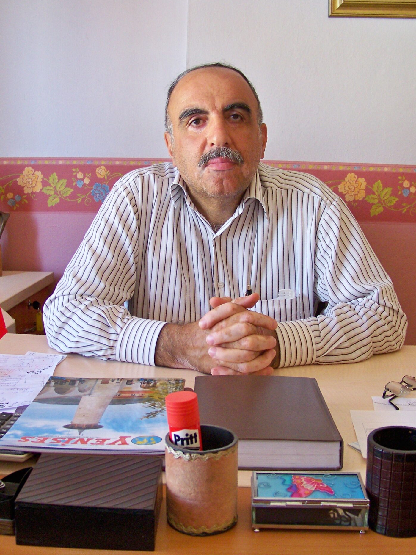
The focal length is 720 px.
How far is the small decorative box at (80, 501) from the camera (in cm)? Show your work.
Opposite edges: (16, 499), (160, 503)
Physical span ≈ 13.8 cm
Span in pixels = √((160 - 16)² + (503 - 499)²) = 144 px
Depth = focal length · physical span / span in pixels = 720 · 13.8 / 144 = 69.0 cm
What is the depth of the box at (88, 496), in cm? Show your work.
Opposite edges: (16, 498), (160, 503)
Physical span ≈ 13.8 cm
Span in pixels = √((160 - 16)² + (503 - 498)²) = 144 px
Depth = focal length · physical span / span in pixels = 720 · 13.8 / 144 = 69.0 cm
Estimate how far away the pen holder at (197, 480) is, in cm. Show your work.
Opposite edges: (201, 424), (201, 535)
Physical span ≈ 10.6 cm
Span in pixels = 535 - 424 = 111 px
Depth = focal length · physical span / span in pixels = 720 · 10.6 / 111 = 68.8 cm
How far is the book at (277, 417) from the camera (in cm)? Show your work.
Opposite edges: (201, 421), (335, 423)
Physical span ≈ 18.5 cm
Span in pixels = √((335 - 201)² + (423 - 421)²) = 134 px
Depth = focal length · physical span / span in pixels = 720 · 18.5 / 134 = 99.4 cm
